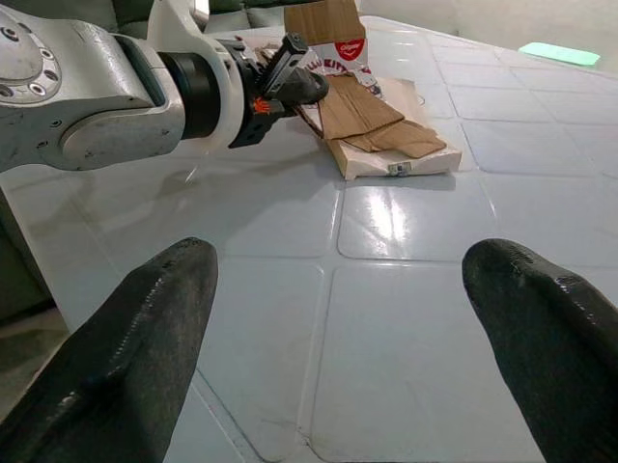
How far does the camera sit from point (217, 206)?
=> around 0.247 m
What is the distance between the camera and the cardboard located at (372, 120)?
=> around 0.320 m
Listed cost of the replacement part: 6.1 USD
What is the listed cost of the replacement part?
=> The listed cost of the replacement part is 6.1 USD.
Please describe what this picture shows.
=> The picture shows a pale tabletop with a grid of raised panels, viewed between two dark gripper fingers, with a robotic arm reaching towards a cardboard package at the far side.
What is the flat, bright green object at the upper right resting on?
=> The flat green object is resting on the pale, panelled tabletop.
